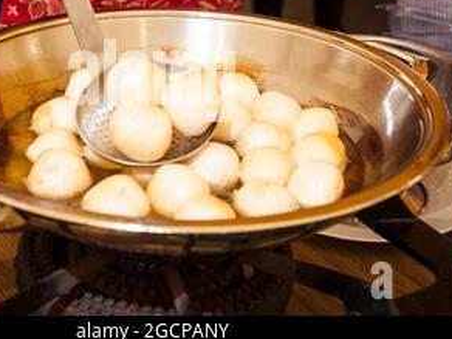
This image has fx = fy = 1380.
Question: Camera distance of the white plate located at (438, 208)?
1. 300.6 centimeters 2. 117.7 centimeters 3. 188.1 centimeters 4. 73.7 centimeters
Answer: 2.

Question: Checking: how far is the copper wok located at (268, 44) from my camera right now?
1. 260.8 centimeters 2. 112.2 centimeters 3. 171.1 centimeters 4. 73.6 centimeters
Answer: 2.

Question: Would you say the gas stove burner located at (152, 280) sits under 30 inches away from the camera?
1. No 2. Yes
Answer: 1.

